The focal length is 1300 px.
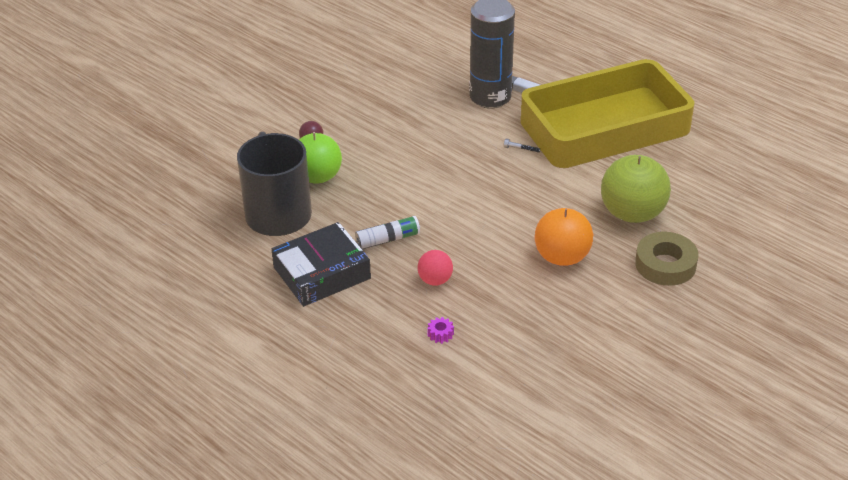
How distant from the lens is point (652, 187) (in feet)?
4.680

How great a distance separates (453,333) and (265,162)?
0.313 m

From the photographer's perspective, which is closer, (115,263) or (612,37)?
(115,263)

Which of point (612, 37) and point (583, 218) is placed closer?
point (583, 218)

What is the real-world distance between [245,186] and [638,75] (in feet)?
1.754

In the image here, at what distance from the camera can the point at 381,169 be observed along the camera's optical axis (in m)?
1.550

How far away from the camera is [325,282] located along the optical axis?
54.13 inches

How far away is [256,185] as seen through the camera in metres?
1.418

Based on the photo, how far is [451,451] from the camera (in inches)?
48.59

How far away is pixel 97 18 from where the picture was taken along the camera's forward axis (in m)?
1.804

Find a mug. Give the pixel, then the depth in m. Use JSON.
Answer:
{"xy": [274, 193], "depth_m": 1.422}

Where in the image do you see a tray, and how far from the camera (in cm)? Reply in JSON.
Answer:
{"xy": [606, 113], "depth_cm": 162.2}

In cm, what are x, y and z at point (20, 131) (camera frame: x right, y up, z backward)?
(-50.0, 13.4, -161.4)

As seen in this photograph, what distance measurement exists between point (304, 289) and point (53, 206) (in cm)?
34.7

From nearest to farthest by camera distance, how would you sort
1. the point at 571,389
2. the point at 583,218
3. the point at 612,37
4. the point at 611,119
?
the point at 571,389
the point at 583,218
the point at 611,119
the point at 612,37

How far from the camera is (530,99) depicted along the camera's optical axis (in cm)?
158.2

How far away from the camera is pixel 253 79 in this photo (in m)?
1.691

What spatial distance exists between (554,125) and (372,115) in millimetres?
227

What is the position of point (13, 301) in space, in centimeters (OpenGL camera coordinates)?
(-43.8, -6.6, -139.1)
